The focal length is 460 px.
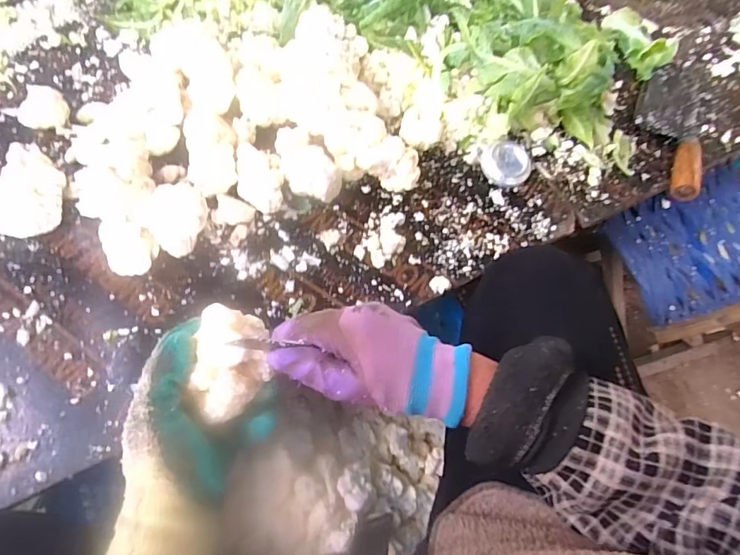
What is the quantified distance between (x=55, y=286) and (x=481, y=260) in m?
0.485

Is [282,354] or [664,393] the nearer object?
[282,354]

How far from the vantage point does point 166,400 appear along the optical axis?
1.010 ft

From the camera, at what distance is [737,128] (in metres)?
0.709

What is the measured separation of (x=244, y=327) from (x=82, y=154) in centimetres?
40.3

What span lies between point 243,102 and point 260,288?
264 millimetres

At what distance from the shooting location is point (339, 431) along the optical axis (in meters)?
0.670

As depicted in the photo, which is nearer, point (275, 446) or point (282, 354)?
point (282, 354)

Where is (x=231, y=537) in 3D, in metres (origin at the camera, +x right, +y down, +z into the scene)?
(-0.169, 0.317, 0.566)

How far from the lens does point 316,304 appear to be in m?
0.517

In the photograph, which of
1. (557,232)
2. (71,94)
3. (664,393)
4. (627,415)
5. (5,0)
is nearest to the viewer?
(627,415)

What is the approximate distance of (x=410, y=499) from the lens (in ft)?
2.110

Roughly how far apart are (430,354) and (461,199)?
304 mm

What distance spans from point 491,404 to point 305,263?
28.6cm

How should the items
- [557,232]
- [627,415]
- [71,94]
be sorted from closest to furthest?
[627,415] → [557,232] → [71,94]

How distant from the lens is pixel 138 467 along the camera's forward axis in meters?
0.293

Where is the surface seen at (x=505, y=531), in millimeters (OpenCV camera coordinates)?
(99, 184, 336)

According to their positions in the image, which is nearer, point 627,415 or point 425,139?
point 627,415

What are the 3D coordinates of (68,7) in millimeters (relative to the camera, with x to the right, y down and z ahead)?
(-477, -427, 737)

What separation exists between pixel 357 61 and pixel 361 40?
0.037 metres

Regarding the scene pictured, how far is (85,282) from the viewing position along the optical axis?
1.723 ft

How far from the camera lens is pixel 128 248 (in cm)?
50.6

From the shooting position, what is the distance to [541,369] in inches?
12.93
